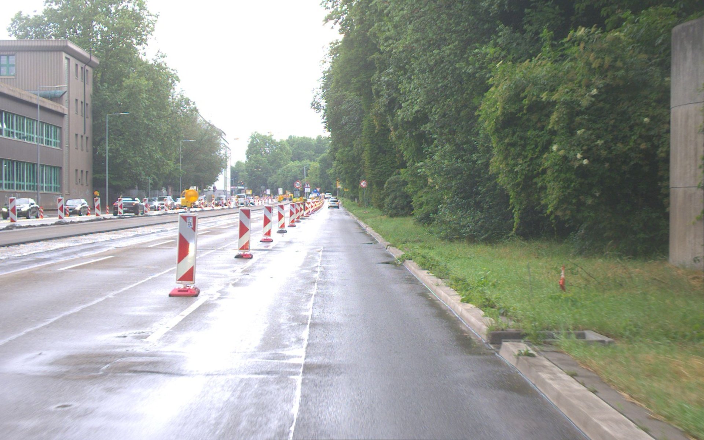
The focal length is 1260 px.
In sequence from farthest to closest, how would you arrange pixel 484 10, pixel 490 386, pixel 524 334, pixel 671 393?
pixel 484 10 > pixel 524 334 > pixel 490 386 > pixel 671 393

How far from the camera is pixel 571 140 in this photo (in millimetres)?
25193

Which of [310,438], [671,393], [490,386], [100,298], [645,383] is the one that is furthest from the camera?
[100,298]

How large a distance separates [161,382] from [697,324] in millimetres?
6377

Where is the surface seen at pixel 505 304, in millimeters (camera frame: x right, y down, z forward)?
(2001, 1133, 16099)

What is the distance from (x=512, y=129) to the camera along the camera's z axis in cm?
2632

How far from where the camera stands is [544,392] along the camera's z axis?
32.5 ft

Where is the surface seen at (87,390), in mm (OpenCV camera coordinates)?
(-2027, 1344, 9709)

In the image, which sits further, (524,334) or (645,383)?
(524,334)

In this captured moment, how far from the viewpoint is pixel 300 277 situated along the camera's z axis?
23828 millimetres

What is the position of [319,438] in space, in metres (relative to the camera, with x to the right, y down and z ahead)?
(-0.19, 1.41, 7.98)

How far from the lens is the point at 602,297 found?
16.1 meters

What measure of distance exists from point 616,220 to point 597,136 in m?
1.78

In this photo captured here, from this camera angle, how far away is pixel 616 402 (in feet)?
28.8

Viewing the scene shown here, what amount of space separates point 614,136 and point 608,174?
0.79 meters

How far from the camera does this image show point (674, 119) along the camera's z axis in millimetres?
24547

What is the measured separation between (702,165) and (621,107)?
3.11m

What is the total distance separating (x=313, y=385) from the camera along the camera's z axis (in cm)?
1016

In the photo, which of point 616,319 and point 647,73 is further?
point 647,73

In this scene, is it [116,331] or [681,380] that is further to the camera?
[116,331]

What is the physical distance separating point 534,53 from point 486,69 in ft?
4.42

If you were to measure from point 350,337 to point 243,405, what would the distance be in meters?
4.50

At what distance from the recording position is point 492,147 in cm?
3226
